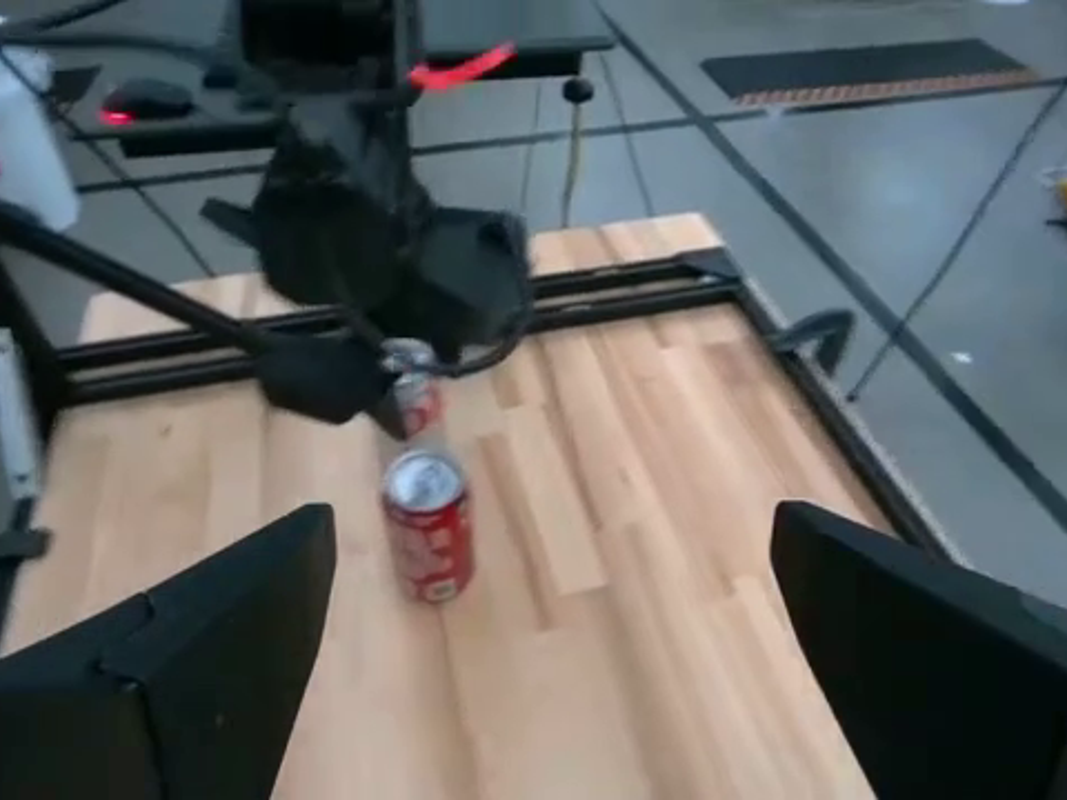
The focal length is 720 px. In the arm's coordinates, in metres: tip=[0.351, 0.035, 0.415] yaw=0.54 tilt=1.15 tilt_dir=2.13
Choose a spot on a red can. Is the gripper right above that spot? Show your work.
Red can: pixel (423, 481)
Going straight down, the gripper lands: below the picture
Error right in the picture ≈ -0.070 m
Error up in the picture ≈ 0.254 m
Picture right, in the arm's axes = (cos(yaw), sin(yaw)) = (cos(0.54), sin(0.54)) = (0.858, 0.514)
Picture up, in the arm's axes = (-sin(yaw), cos(yaw)) = (-0.514, 0.858)
Move = error right × picture right + error up × picture up = -0.070 × (0.858, 0.514) + 0.254 × (-0.514, 0.858) = (-0.191, 0.182) m
Target = tip + move = (0.351, 0.035) + (-0.191, 0.182) = (0.160, 0.217) m
Length of the move = √((-0.191)² + 0.182²) = 0.264 m
Lined up (within 0.02 m)? 0.264 ≥ 0.02, so no
